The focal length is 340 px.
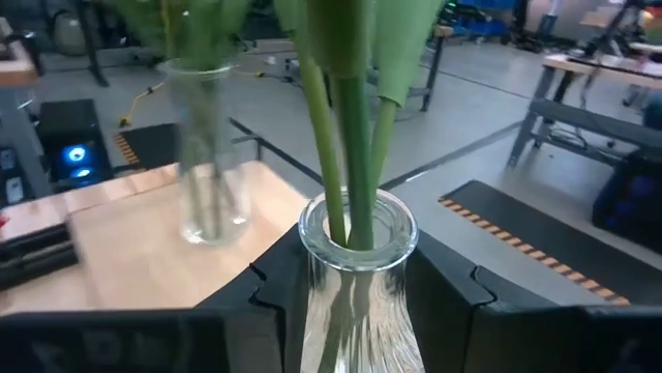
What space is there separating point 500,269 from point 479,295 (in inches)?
74.40

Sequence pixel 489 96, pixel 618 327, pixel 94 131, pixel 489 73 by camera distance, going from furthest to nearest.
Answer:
pixel 489 73
pixel 489 96
pixel 94 131
pixel 618 327

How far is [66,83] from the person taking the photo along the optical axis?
3.264 m

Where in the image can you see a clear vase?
(357, 285)

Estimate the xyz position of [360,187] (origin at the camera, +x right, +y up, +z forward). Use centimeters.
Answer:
(0.8, -0.1, 8.7)

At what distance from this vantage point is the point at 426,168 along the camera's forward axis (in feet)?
8.364

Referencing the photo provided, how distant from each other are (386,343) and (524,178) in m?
2.848

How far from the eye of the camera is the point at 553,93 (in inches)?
101.01

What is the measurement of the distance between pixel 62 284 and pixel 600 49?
9.916ft

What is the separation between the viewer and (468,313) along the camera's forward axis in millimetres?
61

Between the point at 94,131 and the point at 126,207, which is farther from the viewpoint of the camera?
the point at 94,131

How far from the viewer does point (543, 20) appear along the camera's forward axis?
17.152 feet

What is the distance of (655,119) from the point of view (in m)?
2.118

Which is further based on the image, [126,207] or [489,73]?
[489,73]

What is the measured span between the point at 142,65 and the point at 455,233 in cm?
399.4

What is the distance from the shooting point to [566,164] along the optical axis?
9.238 feet

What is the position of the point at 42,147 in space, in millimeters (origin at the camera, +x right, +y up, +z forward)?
(-1242, 154, 1440)

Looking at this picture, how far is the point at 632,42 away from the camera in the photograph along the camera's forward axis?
2177 mm
